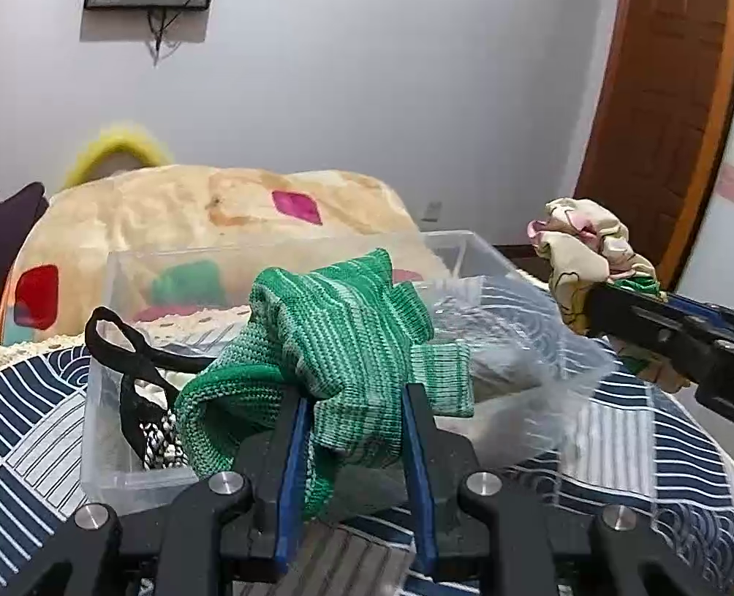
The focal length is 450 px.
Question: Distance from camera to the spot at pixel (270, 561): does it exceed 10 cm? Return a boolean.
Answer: False

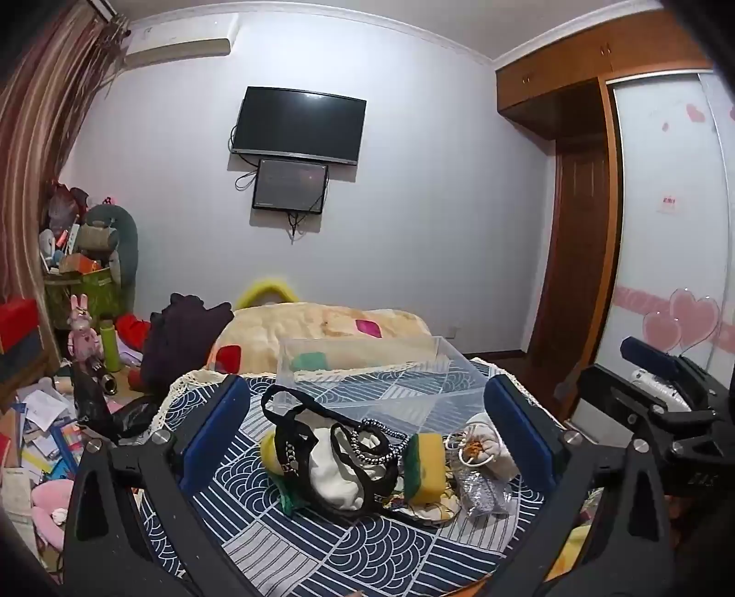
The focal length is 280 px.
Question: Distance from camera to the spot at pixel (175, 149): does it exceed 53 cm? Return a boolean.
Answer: True

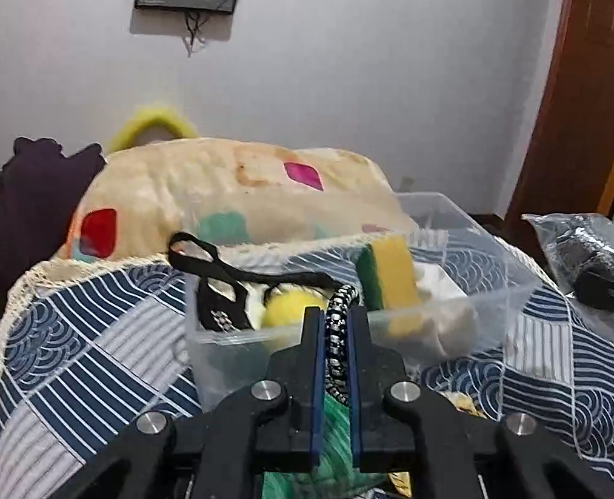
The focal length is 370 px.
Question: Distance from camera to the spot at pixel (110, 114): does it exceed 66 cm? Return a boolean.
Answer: True

